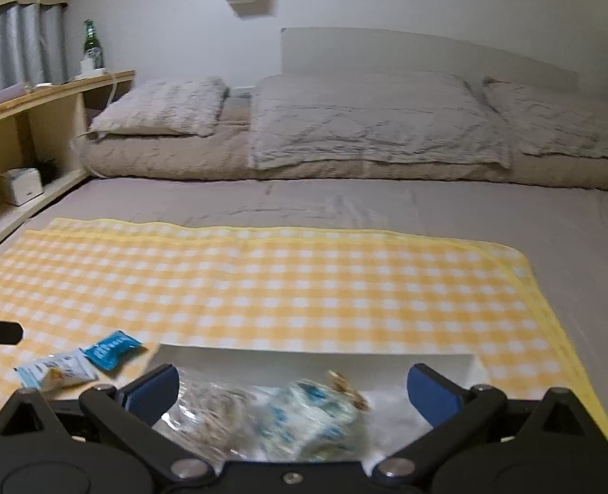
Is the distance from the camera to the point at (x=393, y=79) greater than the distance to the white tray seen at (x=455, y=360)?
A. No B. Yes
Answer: B
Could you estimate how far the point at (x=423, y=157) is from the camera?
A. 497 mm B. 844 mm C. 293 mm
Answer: B
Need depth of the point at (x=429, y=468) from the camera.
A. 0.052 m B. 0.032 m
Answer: A
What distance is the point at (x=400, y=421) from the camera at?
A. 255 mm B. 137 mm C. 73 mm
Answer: A
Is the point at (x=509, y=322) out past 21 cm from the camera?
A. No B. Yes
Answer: B
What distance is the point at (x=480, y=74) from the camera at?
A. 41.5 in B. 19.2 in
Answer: A
